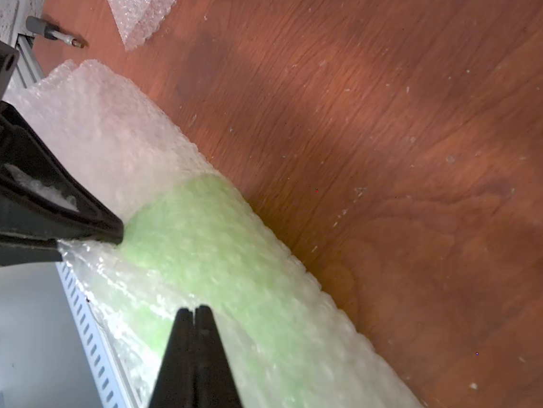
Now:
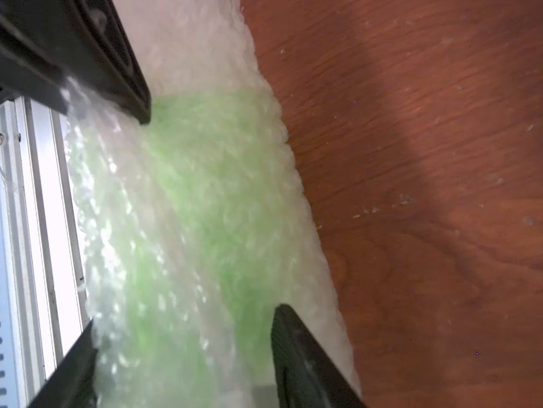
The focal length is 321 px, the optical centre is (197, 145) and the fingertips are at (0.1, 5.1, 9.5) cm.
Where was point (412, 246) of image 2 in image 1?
[385, 226]
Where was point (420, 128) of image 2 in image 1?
[340, 132]
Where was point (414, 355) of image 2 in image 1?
[440, 323]
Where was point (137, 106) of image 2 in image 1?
[108, 235]
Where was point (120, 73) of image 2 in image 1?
[92, 221]
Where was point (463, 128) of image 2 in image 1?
[366, 116]
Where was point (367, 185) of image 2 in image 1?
[329, 195]
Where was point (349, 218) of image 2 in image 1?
[331, 229]
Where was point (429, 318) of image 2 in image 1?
[432, 282]
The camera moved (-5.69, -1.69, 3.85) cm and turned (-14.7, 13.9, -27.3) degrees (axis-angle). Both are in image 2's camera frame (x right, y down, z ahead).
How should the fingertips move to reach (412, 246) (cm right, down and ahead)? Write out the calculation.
In image 1: (385, 226)
Lens distortion: small
With the camera's turn undone = (385, 226) rotated by (14.7, -13.9, 27.3) degrees = (257, 191)
Shift in x = 257 − 412 = -155 px
Pixels from centre = 257 − 197 = 60 px
Depth = (focal length × move right − pixels from centre × move ahead) / shift = (321 × (-5.69) − 60 × 3.85) / (-155) = (-1826.49 − 231) / (-155) = -2057.49 / (-155) = 13.3 cm
Right of the camera ≈ 9.0 cm
Down from the camera ≈ 3.9 cm
From the fingertips = (right, down, depth) − fingertips = (9.0, 3.9, 13.3) − (0.1, 5.1, 9.5) = (8.9, -1.2, 3.8) cm
If I closed now, would that point be between the fingertips? no
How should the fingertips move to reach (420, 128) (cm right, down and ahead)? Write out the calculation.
In image 1: (340, 132)
Lens distortion: small
With the camera's turn undone = (340, 132) rotated by (14.7, -13.9, 27.3) degrees = (268, 101)
Shift in x = 268 − 420 = -152 px
Pixels from centre = 268 − 197 = 71 px
Depth = (focal length × move right − pixels from centre × move ahead) / shift = (321 × (-5.69) − 71 × 3.85) / (-152) = (-1826.49 − 273.35) / (-152) = -2099.84 / (-152) = 13.8 cm
Right of the camera = (x − centre x) × depth / focal length = (420 − 197) × 13.8 / 321 = 9.6 cm
Down from the camera = (y − centre y) × depth / focal length = (128 − 145) × 13.8 / 321 = -0.7 cm
From the fingertips = (right, down, depth) − fingertips = (9.6, -0.7, 13.8) − (0.1, 5.1, 9.5) = (9.5, -5.8, 4.3) cm
If I closed now, would that point be between the fingertips? no
